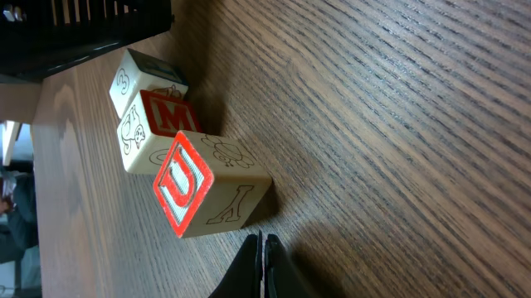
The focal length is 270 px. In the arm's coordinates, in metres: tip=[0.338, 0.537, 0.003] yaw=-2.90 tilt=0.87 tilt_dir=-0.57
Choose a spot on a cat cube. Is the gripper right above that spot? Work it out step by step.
Cat cube: pixel (158, 116)
Spot straight below the gripper: (281, 242)
Gap right in the image ≈ -0.054 m
Gap up in the image ≈ 0.054 m
Image right, in the arm's axes = (cos(yaw), sin(yaw)) = (cos(-2.90), sin(-2.90)) = (-0.971, -0.239)
Image up, in the arm's axes = (-sin(yaw), cos(yaw)) = (0.239, -0.971)
Move = gap right × image right + gap up × image up = -0.054 × (-0.971, -0.239) + 0.054 × (0.239, -0.971) = (0.065, -0.040) m
Target = tip + move = (0.338, 0.537) + (0.065, -0.040) = (0.403, 0.497) m
Distance to move = √(0.065² + (-0.040)²) = 0.076 m
Lined up (within 0.02 m)? 0.076 ≥ 0.02, so no
